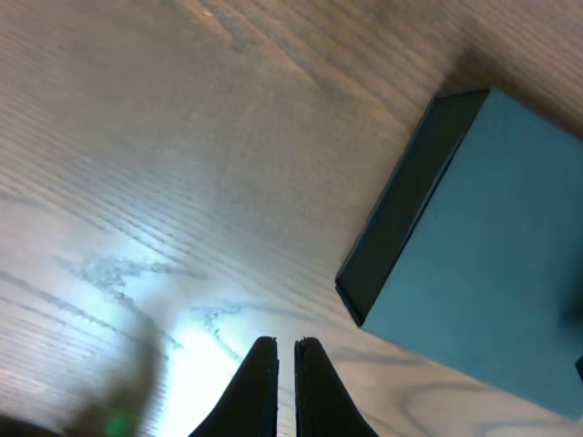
### How far does the camera sit from the surface at (577, 32)? Give it in centimetres.
approx. 33.1 centimetres

### What's the range from the camera to the surface at (312, 24)? Give it in centimetres.
approx. 30.7 centimetres

### What depth would a depth sensor at the camera report for the surface at (345, 95)? Give it in centimetres.
approx. 32.1 centimetres

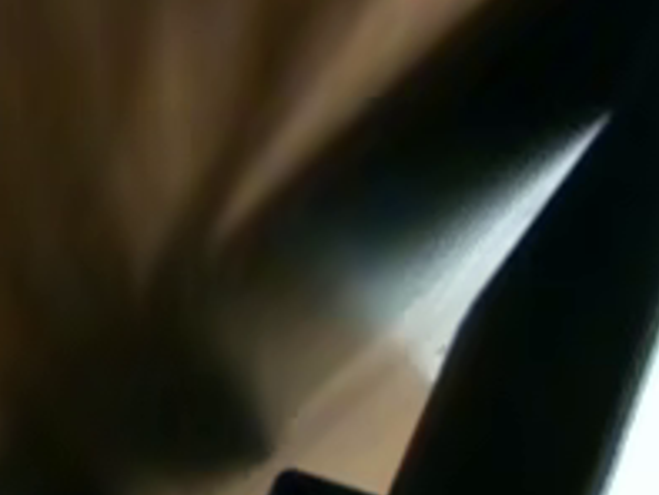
### How far does the camera sit from the surface at (446, 38)? Give it in centimetres.
approx. 11.5 centimetres

### What's the range from the camera to the surface at (78, 272)? Give it in centimetres.
approx. 8.5 centimetres

### What depth would a depth sensor at the camera report for the surface at (128, 235)? Give it in centimetres.
approx. 8.8 centimetres

